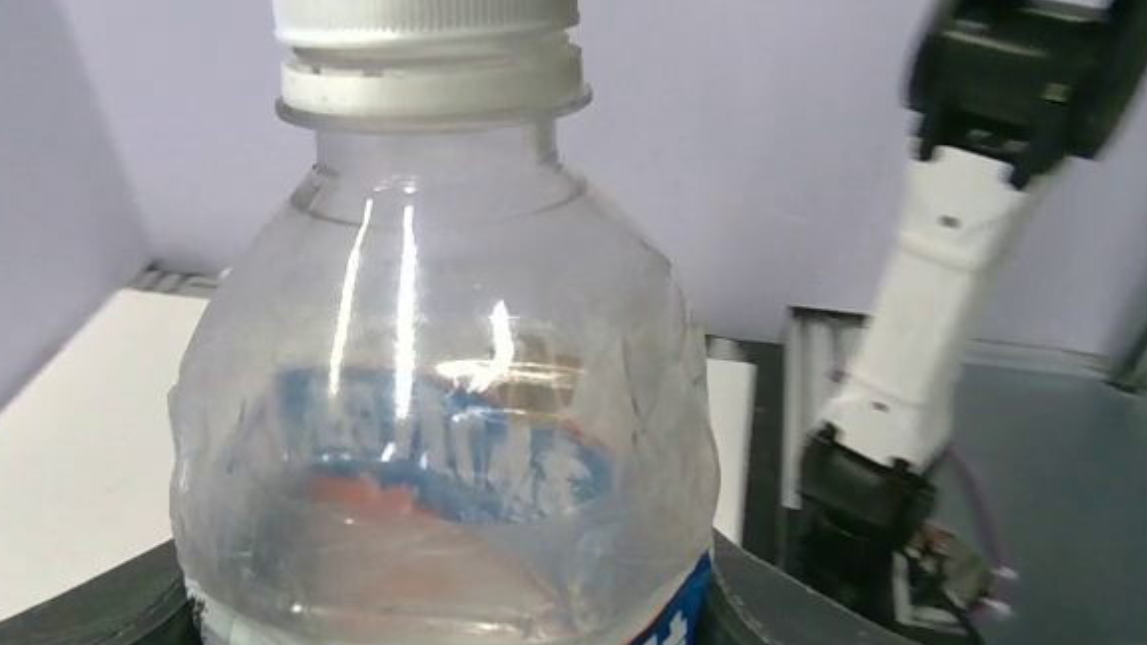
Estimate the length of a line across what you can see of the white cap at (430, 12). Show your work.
Physical size ~ 2.8 cm
Edge pixels: (275, 12), (576, 12)
Size in the image = 576 - 275 = 301 px
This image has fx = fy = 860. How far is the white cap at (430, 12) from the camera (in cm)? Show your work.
Depth = focal length * physical size / size in the image = 860 * 2.8 / 301 = 8.0 cm
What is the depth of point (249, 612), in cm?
8.5
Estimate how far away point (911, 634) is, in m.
0.597
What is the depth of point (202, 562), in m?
0.089
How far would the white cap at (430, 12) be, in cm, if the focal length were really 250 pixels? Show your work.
Depth = focal length * physical size / size in the image = 250 * 2.8 / 301 = 2.3 cm
